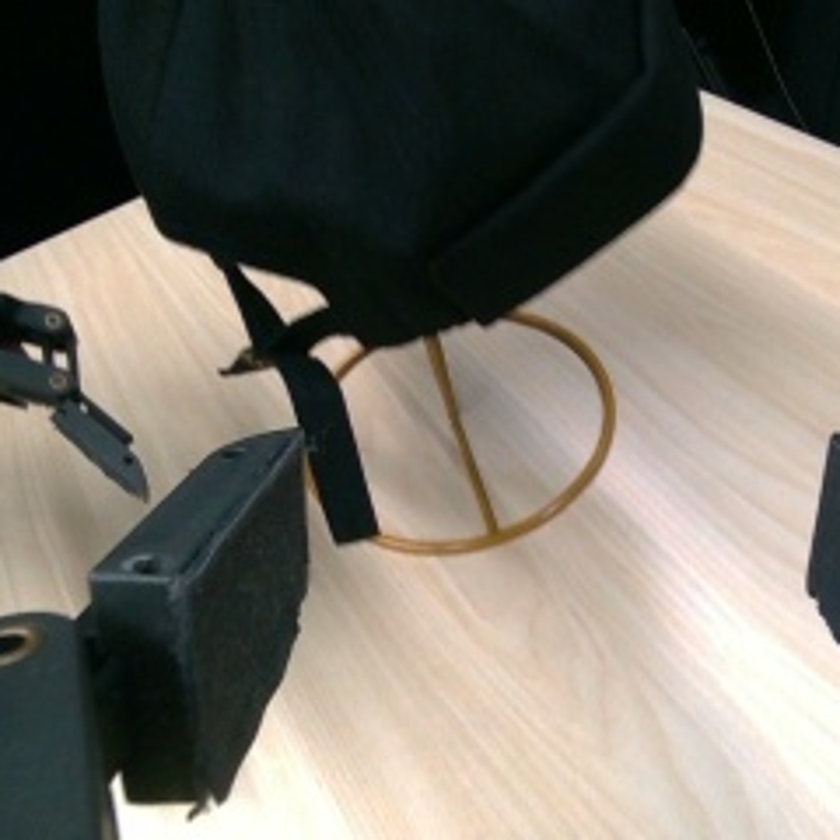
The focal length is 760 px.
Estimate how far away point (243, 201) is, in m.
0.204
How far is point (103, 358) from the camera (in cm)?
46.5
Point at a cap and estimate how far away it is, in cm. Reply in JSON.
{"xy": [390, 145], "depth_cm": 18.9}
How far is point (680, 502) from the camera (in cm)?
33.5
